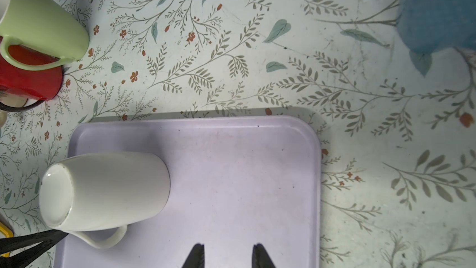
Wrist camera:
Which side of the blue ceramic mug at (436, 16), left or right, should a spoon go if it must sit between the blue ceramic mug at (436, 16) and the white mug at (99, 191) in the picture? Answer: left
Assuming identical actual sizes, which would cover fewer pixels: the white mug at (99, 191) or the red mug at (45, 82)? Answer: the red mug
If the gripper were directly over the red mug at (45, 82) but should be over the blue ceramic mug at (436, 16), which way should it shift to correct the error, left or right? Answer: right
Which of the white mug at (99, 191) or the red mug at (45, 82) could the wrist camera touch with a longer straight move? Answer: the red mug
If you stood where the camera is, facing the same way, which way, left or right, would you turn your head to look straight at the red mug at (45, 82)? Answer: left
